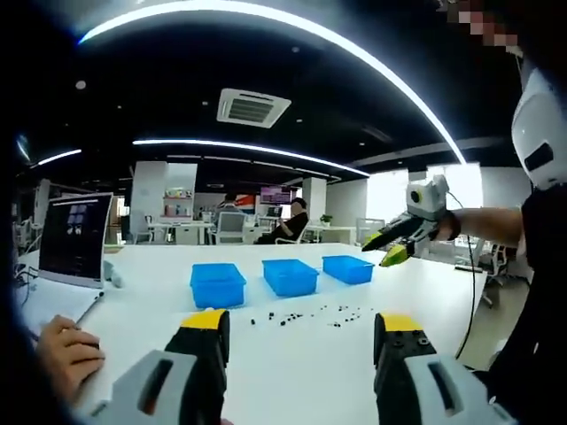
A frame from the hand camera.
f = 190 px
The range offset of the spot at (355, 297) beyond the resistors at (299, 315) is 0.10 m.
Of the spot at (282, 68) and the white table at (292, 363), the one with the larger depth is the spot at (282, 68).
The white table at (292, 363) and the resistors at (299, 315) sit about 0.14 m from each other.
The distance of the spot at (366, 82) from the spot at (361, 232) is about 1.97 m.
